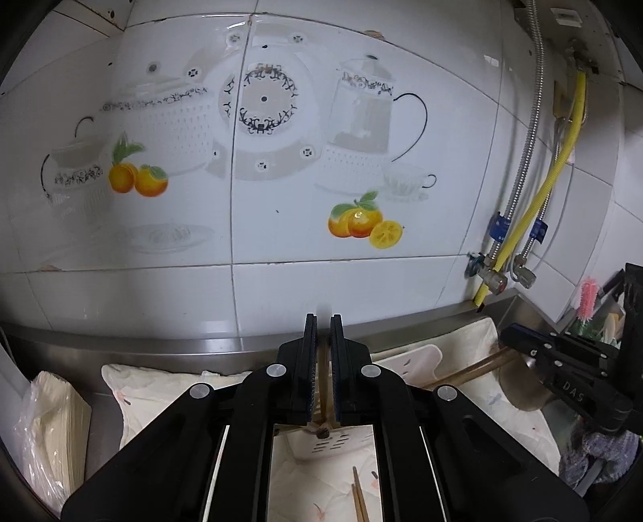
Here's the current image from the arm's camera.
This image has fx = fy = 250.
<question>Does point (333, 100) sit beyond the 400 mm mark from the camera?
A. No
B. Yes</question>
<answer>A</answer>
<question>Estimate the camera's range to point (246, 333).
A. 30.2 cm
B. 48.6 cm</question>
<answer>A</answer>
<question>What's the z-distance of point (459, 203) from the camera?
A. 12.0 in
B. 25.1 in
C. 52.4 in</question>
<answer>A</answer>
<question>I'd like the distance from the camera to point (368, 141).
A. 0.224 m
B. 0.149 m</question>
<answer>A</answer>
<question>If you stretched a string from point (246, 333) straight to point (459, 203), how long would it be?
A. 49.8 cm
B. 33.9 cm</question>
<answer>B</answer>
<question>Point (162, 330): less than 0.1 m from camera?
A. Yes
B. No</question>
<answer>B</answer>
